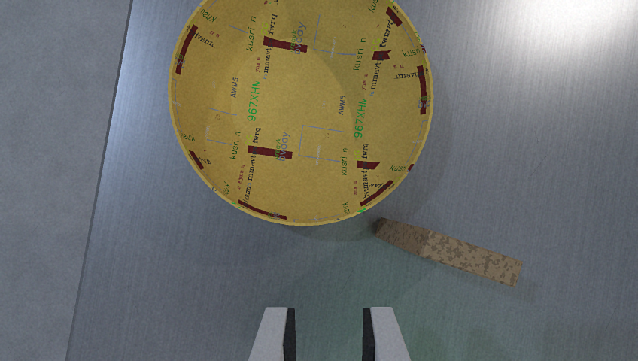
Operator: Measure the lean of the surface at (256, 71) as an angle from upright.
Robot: around 90°
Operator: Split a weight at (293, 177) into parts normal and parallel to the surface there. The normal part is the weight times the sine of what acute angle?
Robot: around 50°
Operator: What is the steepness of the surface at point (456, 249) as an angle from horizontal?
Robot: around 0°
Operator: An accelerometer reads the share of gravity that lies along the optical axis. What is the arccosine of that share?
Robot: around 7°
